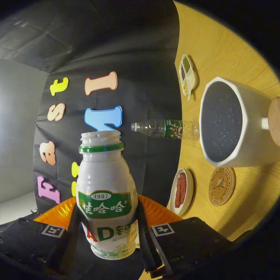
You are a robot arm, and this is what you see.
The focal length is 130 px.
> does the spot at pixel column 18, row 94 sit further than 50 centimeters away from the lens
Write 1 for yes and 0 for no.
1
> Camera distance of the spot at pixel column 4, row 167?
Roughly 77.4 centimeters.
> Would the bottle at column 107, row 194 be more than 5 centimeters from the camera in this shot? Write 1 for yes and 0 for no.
1
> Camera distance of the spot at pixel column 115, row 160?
Roughly 9.5 centimeters.
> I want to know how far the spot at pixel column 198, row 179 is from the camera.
Roughly 28.4 centimeters.
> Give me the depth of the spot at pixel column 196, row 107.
Roughly 36.2 centimeters.
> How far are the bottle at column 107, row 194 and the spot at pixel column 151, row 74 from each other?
Roughly 87.9 centimeters.
